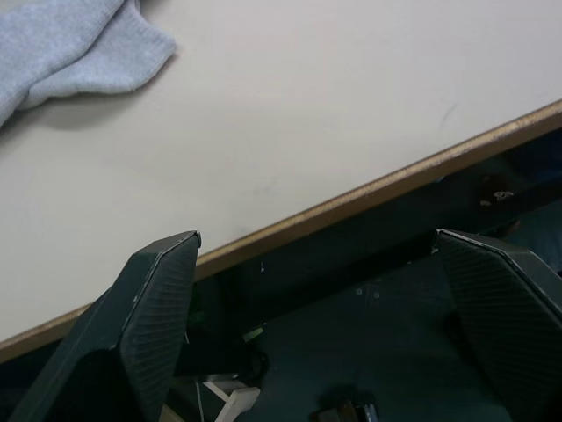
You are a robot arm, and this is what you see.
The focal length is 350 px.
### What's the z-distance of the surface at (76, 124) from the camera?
192mm

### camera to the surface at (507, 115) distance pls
137mm

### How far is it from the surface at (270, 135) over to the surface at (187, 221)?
54mm

